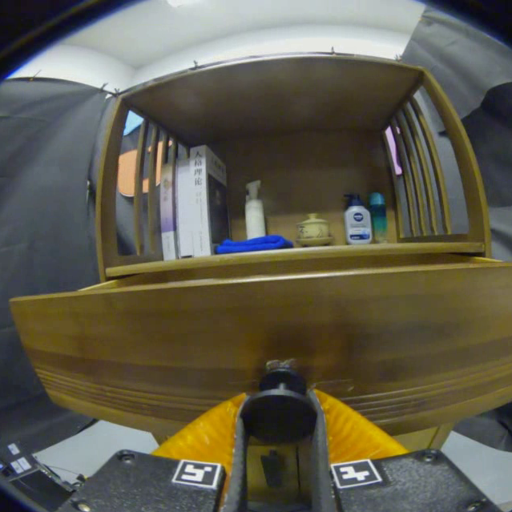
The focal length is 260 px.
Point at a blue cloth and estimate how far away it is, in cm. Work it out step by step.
Pixel: (252, 244)
Opposite edges: (216, 247), (289, 240)
Span in the image = √((289 - 216)² + (247 - 240)²) = 73 px
Physical span ≈ 14.4 cm
Distance from the camera = focal length · physical span / span in the image = 260 · 14.4 / 73 = 51.3 cm
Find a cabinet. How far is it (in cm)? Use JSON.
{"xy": [288, 151], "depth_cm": 57.9}
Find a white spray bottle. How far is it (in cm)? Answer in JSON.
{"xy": [255, 211], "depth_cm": 57.5}
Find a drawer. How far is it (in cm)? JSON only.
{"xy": [292, 336], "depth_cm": 13.5}
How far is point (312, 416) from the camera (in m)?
0.103
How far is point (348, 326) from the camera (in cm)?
13.3
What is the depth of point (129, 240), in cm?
103.6
